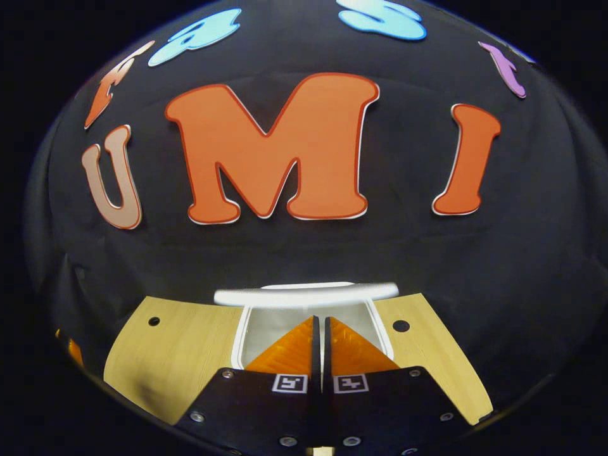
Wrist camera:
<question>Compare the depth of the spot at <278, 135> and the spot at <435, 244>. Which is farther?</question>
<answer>The spot at <435, 244>, by depth.</answer>
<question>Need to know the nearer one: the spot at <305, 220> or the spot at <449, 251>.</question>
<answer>the spot at <305, 220></answer>
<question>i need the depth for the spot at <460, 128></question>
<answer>25.3 centimetres from the camera.</answer>
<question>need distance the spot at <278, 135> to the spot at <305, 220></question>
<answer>approx 18.0 centimetres</answer>
